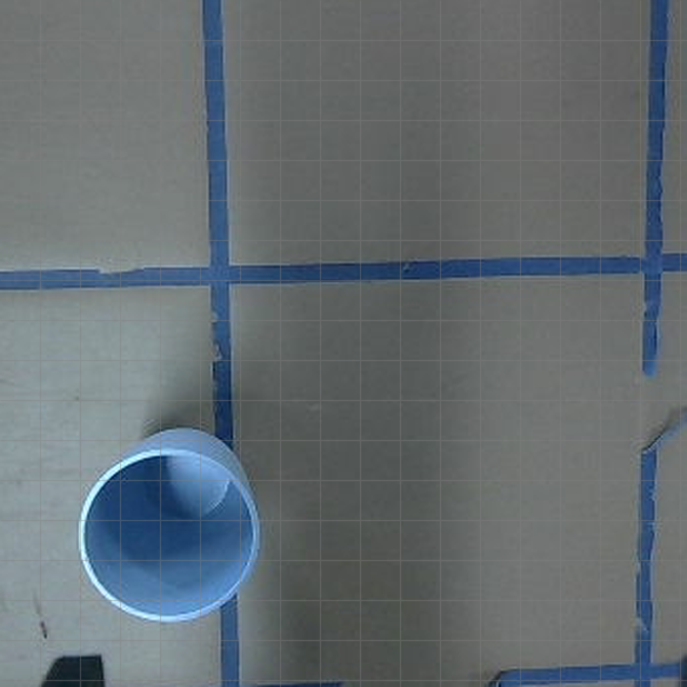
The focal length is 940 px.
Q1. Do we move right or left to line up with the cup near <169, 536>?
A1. Left

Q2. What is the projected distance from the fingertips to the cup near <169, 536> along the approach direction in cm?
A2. 33.0 centimeters

